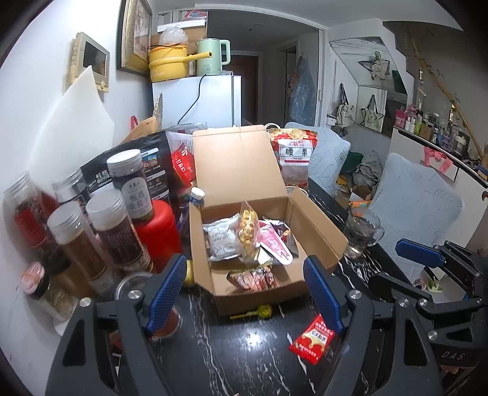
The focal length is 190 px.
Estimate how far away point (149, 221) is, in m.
0.294
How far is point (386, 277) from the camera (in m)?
0.095
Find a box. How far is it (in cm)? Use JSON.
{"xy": [236, 165], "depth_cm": 49.7}
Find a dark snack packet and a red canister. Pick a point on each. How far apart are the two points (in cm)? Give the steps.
Dark snack packet: at (256, 279), depth ≈ 32.2 cm
Red canister: at (160, 235), depth ≈ 30.9 cm
Gap in the image plane ≈ 19.0 cm
Depth gap = 32.2 − 30.9 = 1.3 cm
Distance = √(gap in the image plane² + depth gap²) = √(19.0² + 1.3²) = 19.0 cm
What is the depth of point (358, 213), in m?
0.393
